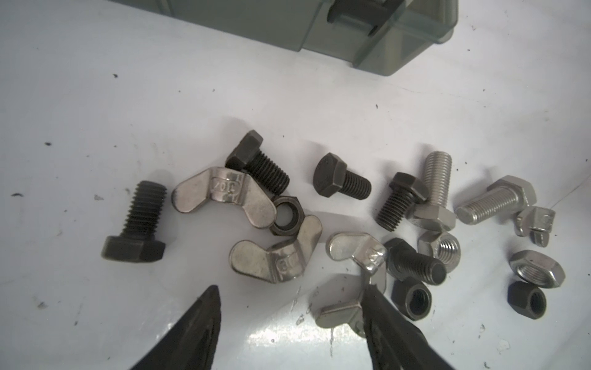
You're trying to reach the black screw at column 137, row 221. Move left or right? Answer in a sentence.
The black screw at column 137, row 221 lies to the gripper's left.
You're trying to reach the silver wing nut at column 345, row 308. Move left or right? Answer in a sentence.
The silver wing nut at column 345, row 308 lies to the gripper's right.
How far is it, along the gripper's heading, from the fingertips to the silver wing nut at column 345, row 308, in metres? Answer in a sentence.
The forward distance from the fingertips along the gripper's pointing direction to the silver wing nut at column 345, row 308 is 0.012 m.
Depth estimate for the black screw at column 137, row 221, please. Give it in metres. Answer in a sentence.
From where the picture was taken, the black screw at column 137, row 221 is about 0.094 m away.
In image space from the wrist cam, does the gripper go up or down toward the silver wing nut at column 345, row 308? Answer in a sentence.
Judging by the wrist camera, the tool tip reaches alignment with the silver wing nut at column 345, row 308 by moving down.
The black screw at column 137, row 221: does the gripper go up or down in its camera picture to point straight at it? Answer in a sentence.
In the wrist camera frame, the gripper points at the black screw at column 137, row 221 by going up.
